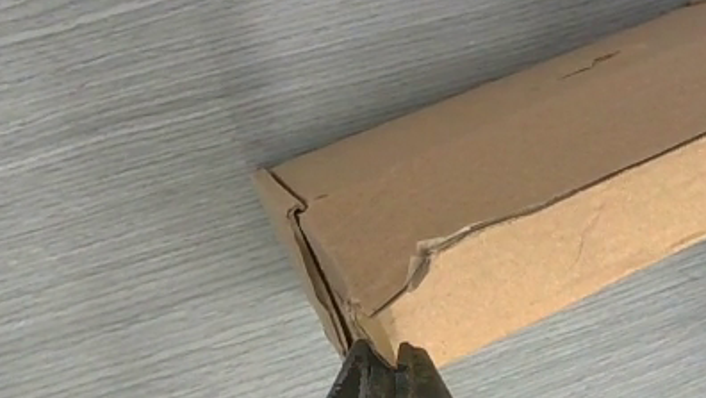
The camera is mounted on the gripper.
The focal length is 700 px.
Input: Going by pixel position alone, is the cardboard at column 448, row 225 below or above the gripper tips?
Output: Above
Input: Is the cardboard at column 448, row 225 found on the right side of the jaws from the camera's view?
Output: Yes
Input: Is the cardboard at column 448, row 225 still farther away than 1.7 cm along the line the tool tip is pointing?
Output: Yes
